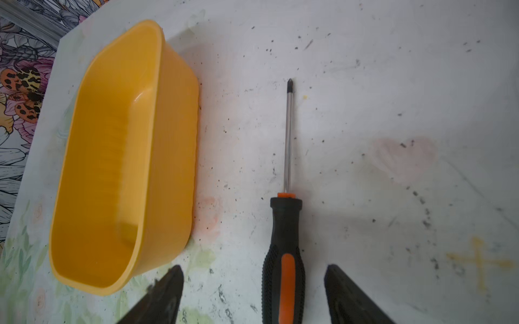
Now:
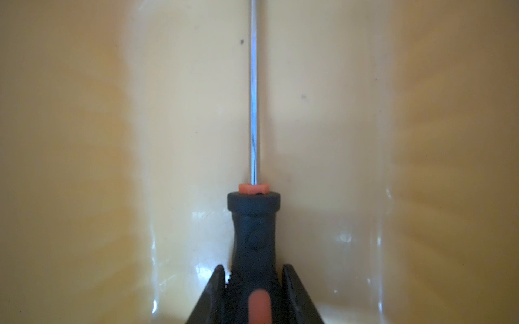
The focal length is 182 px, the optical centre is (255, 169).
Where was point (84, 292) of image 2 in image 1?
[98, 192]
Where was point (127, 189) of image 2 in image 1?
[123, 164]
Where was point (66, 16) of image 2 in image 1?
[115, 109]
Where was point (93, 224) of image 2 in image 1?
[107, 171]
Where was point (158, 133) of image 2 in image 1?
[137, 144]
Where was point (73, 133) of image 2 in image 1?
[108, 141]
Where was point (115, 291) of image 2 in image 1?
[108, 199]
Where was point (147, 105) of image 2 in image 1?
[136, 134]
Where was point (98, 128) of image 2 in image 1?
[117, 141]
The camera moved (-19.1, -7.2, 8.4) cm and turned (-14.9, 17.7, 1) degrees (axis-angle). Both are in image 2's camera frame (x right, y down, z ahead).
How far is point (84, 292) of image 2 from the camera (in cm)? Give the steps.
Same point in image 1: (98, 192)
Lens distortion: small, but non-square pixels can throw off triangulation
Depth ≈ 8.1 cm
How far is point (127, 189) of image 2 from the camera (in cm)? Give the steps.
Same point in image 1: (123, 164)
Lens distortion: small
Without the rotation = (123, 164) rotated by (14.9, -17.7, -1) degrees = (-5, 107)
Shift in x = -5 − 127 = -132 px
Pixels from centre = -5 − 255 = -260 px
Depth = (focal length × move right − pixels from centre × move ahead) / shift = (182 × (-19.1) − (-260) × 8.4) / (-132) = (-3476.2 − (-2184)) / (-132) = -1292.2 / (-132) = 9.8 cm
